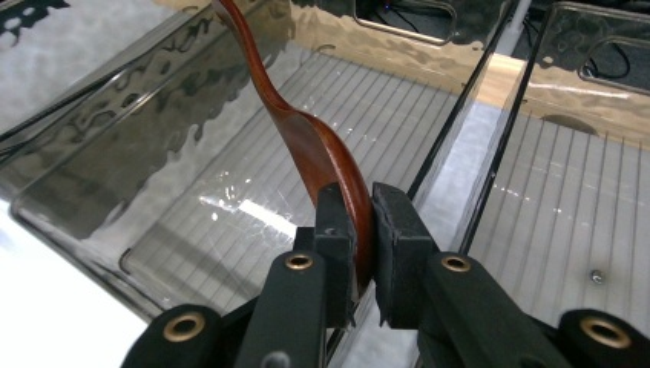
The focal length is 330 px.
The depth of pixel [430, 295] is 2.6 in.
The depth of pixel [546, 137] is 9.4 in.
The depth of pixel [543, 259] is 7.4 in.
